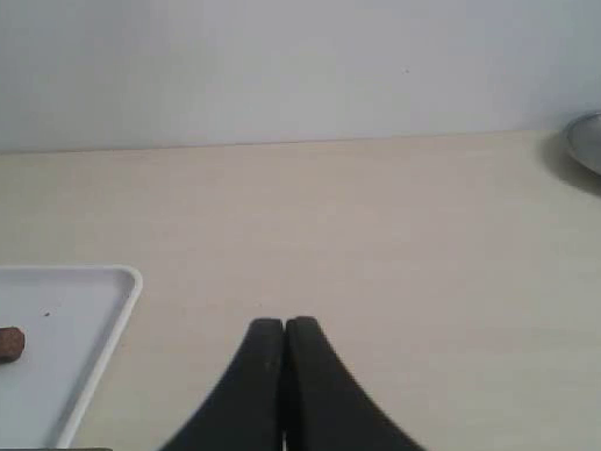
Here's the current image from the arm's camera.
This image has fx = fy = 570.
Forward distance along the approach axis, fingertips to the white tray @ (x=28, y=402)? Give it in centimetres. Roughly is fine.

20 cm.

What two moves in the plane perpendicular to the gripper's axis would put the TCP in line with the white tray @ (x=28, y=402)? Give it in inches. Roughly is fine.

Left: 6 in and down: 7 in.

